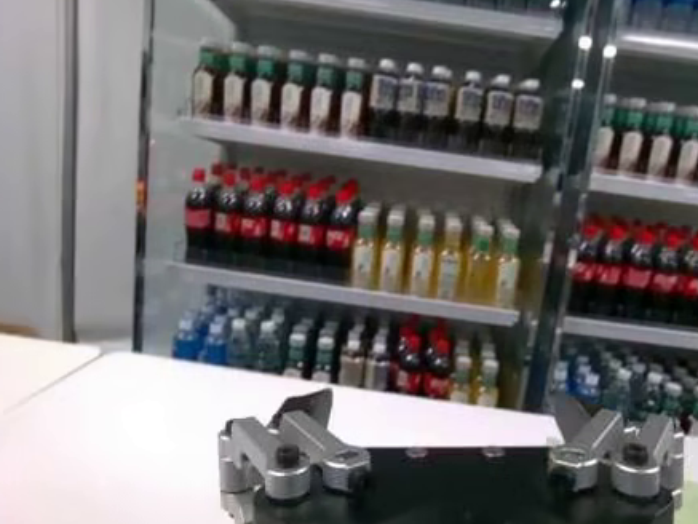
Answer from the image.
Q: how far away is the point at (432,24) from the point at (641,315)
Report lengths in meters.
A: 0.90
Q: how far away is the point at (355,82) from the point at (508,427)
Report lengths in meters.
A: 0.97
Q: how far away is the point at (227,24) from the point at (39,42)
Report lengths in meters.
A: 0.83
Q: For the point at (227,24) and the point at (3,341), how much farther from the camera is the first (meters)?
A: 0.97
